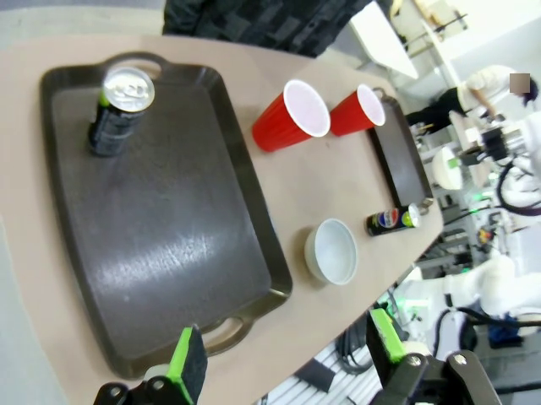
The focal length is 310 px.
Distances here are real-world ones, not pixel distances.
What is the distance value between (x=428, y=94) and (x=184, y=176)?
3.01m

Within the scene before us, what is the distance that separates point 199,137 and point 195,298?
23.0cm

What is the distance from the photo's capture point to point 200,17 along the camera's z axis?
1.863ft

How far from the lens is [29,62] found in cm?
27.6

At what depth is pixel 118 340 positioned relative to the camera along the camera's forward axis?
30.5 cm

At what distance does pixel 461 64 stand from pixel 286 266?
327.1 centimetres

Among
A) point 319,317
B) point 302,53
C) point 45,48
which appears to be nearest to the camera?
point 45,48

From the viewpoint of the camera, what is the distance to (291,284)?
0.46 meters

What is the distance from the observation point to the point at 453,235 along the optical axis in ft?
7.53

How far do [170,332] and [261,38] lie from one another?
2.025 feet

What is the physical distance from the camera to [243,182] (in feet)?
1.52

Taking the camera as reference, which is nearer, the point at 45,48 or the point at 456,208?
the point at 45,48

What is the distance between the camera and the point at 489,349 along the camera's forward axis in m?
2.45

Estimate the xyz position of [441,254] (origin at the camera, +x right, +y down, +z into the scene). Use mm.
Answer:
(1593, 406, 2414)

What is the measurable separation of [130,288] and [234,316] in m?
0.15

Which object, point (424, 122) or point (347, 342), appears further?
point (424, 122)

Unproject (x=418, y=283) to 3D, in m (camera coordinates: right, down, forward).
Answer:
(0.563, 0.274, 1.002)

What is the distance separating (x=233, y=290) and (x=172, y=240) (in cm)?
11.5

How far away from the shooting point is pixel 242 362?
41.0cm

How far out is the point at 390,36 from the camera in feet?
4.03

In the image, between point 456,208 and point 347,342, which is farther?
point 456,208

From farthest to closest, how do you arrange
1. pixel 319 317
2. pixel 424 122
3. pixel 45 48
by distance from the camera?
pixel 424 122, pixel 319 317, pixel 45 48

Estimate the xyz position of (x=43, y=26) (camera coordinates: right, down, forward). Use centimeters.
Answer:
(-96.6, -80.2, 91.5)
